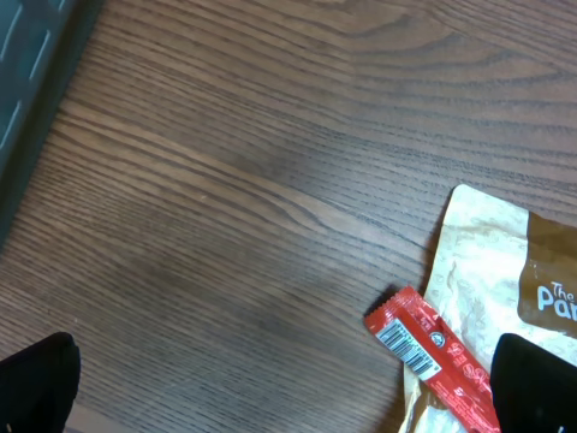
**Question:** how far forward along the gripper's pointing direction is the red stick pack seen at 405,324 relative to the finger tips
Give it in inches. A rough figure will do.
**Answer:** Close to 4 in.

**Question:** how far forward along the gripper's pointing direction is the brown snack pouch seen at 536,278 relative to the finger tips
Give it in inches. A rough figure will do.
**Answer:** Close to 4 in.

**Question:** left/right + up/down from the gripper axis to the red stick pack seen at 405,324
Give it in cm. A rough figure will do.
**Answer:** To line the gripper up with the red stick pack seen at 405,324 in its own frame, it should move 7 cm right and 7 cm down.

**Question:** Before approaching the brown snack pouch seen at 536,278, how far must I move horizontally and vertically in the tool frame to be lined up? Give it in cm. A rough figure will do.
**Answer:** The gripper should go 13 cm right and 4 cm down.

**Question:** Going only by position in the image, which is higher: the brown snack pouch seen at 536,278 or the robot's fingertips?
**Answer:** The brown snack pouch seen at 536,278 is higher in the image.

